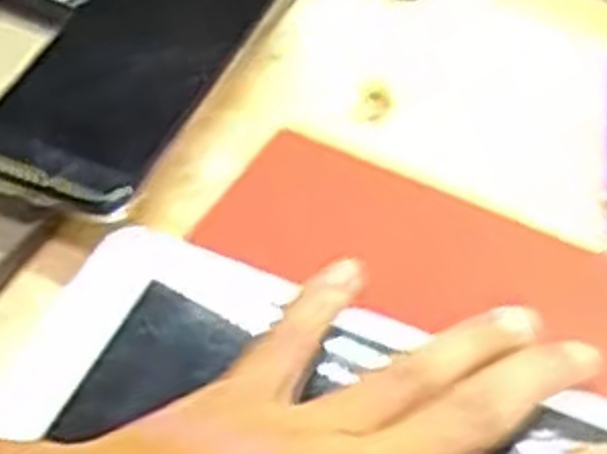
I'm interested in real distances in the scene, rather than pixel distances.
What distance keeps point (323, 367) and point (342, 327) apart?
1.8cm

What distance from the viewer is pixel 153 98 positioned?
1.417ft

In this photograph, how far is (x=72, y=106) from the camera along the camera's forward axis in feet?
1.407

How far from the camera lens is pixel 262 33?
0.462 meters

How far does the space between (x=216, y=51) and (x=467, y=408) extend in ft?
0.536

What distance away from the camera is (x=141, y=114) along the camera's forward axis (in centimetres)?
43.3

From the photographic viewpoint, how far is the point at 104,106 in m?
0.429

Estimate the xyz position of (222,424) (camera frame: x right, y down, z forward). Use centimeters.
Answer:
(-2.1, 5.2, 32.4)

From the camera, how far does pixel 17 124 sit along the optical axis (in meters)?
0.426

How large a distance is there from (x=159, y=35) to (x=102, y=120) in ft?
0.118

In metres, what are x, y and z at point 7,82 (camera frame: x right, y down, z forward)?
(-0.104, -0.051, 0.428)

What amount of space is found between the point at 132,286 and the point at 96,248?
0.019 metres

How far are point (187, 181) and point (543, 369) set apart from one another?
0.476 feet

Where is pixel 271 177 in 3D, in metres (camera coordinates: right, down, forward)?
(-0.011, -0.017, 0.419)

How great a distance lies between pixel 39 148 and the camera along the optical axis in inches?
16.94

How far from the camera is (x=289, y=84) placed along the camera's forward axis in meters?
0.473

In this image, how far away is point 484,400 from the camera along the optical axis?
1.135 ft
